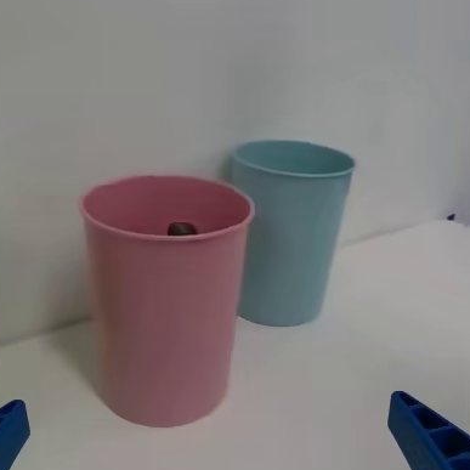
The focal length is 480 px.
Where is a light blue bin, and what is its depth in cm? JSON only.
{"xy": [299, 202], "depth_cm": 57.8}
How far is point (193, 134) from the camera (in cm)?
61.6
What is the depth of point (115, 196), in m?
0.50
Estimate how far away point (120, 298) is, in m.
0.42
